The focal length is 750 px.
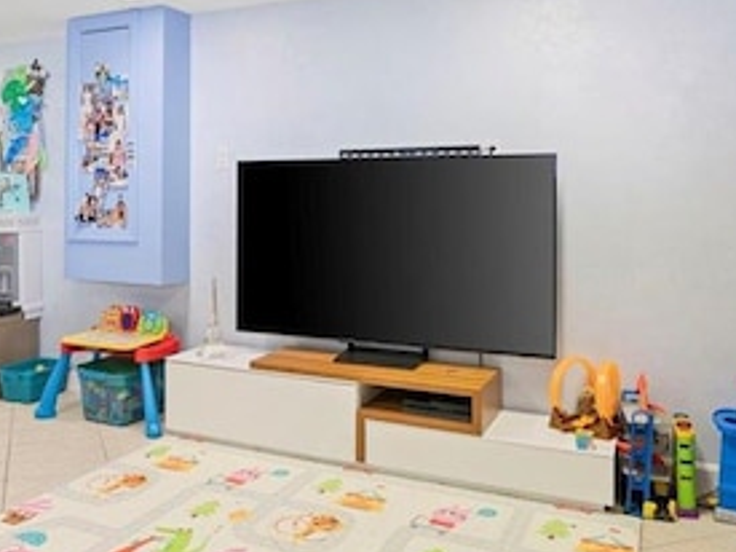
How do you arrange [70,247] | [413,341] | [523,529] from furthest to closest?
[70,247], [413,341], [523,529]

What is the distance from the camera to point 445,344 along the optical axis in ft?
12.5

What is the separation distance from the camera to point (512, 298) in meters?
3.71

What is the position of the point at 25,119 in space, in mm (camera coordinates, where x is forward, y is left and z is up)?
(4944, 2438, 1109)

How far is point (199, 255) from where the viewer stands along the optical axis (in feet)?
15.0

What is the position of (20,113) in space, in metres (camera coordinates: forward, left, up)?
(4.95, 2.48, 1.15)

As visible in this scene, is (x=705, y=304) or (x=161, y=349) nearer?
(x=705, y=304)

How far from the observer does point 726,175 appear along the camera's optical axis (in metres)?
3.56

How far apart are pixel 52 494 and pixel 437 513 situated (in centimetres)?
169

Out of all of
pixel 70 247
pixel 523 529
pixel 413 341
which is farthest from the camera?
pixel 70 247

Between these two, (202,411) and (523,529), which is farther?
(202,411)

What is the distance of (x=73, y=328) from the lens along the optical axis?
5041mm

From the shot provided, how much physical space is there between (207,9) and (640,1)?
7.73ft

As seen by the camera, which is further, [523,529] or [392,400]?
[392,400]

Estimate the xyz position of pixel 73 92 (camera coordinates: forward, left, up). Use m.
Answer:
(4.48, 1.89, 1.17)

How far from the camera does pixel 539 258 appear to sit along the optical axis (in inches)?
144

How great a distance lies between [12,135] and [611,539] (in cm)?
442

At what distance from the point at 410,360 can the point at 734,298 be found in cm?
146

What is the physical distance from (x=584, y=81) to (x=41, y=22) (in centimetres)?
329

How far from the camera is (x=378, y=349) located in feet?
13.5

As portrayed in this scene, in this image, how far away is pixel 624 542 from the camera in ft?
10.5

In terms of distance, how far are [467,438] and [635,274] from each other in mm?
1094

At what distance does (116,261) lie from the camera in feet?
14.8
